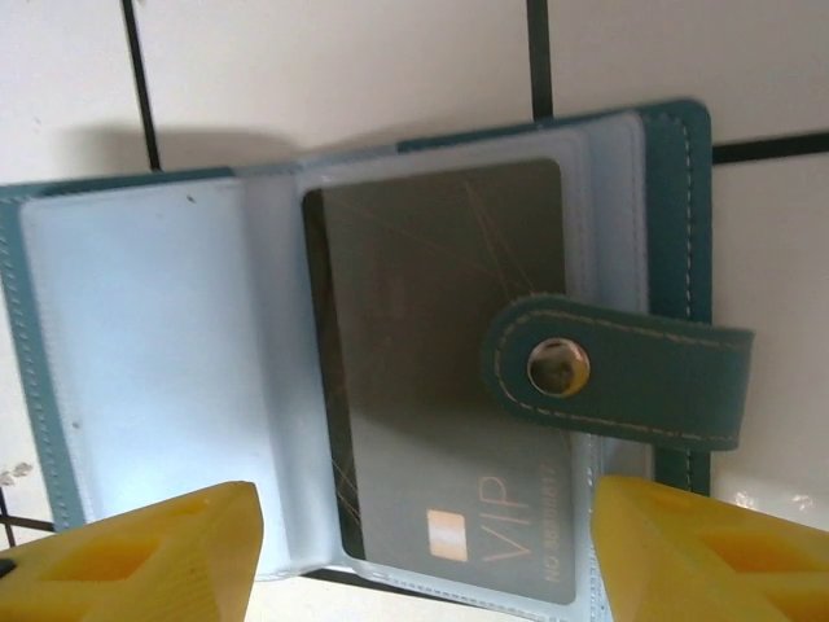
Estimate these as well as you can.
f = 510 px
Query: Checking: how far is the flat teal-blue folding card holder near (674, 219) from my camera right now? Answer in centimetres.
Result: Around 8.9 centimeters.
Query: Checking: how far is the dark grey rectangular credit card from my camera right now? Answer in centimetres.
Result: Around 10.3 centimeters.
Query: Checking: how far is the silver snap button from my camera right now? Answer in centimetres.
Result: Around 8.2 centimeters.
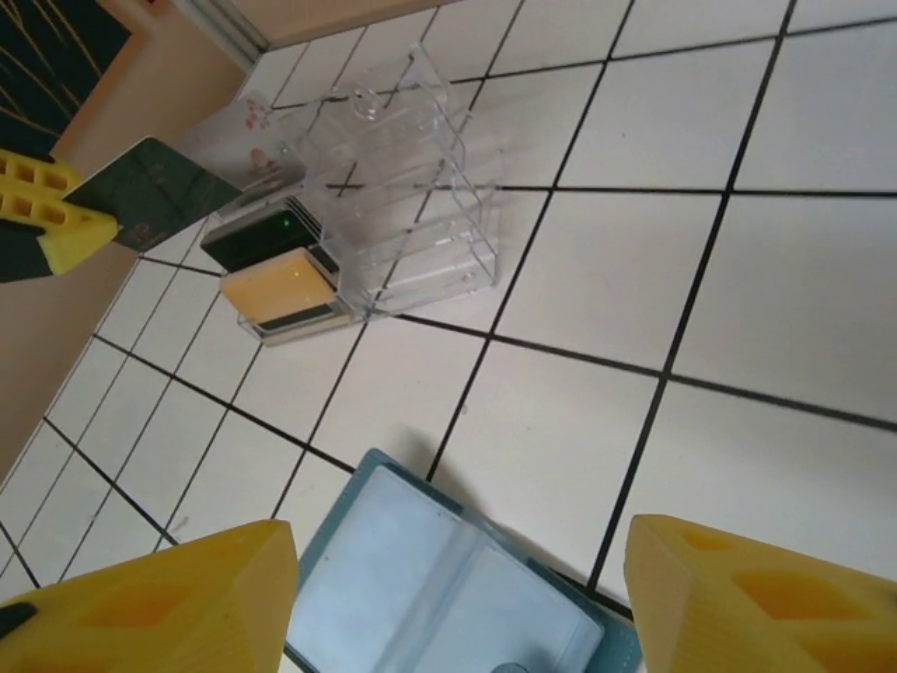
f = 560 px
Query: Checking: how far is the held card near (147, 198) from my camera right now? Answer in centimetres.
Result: Around 28.4 centimeters.
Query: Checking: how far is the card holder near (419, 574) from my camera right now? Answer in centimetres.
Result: Around 26.0 centimeters.
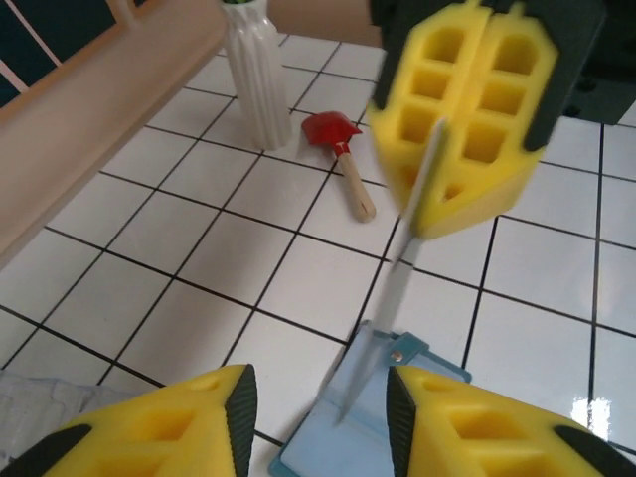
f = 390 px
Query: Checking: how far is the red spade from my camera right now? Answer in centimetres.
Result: Around 49.3 centimeters.
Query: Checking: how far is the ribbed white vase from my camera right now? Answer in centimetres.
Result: Around 43.0 centimeters.
